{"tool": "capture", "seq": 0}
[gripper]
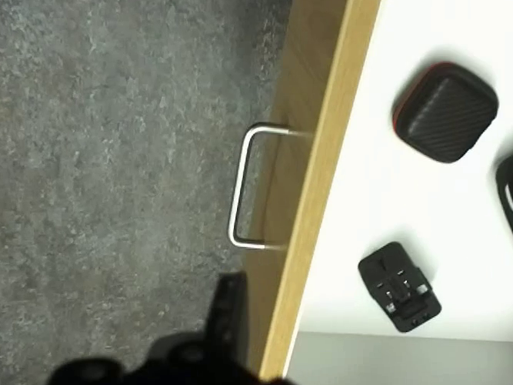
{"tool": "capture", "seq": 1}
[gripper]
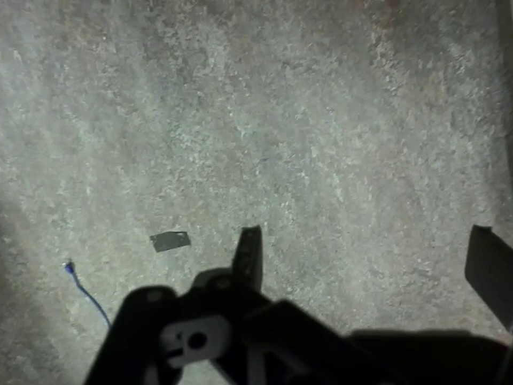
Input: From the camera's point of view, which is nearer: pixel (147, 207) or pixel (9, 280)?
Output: Pixel (147, 207).
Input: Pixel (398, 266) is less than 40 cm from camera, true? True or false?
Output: False.
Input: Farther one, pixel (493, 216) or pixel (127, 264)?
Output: Pixel (127, 264).
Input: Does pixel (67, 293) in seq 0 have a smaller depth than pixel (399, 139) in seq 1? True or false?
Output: False.
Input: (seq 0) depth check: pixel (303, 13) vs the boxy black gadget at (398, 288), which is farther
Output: The boxy black gadget at (398, 288).
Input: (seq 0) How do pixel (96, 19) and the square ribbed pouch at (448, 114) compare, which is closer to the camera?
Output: The square ribbed pouch at (448, 114).
